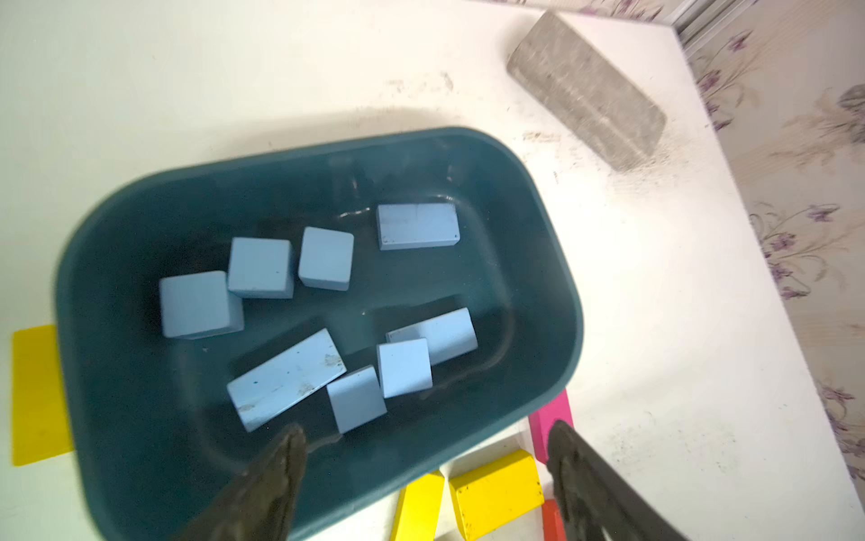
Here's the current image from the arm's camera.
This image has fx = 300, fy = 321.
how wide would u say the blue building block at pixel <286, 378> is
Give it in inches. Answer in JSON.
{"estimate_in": 1.1}

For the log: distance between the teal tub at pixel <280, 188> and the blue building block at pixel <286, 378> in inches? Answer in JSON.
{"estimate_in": 4.2}

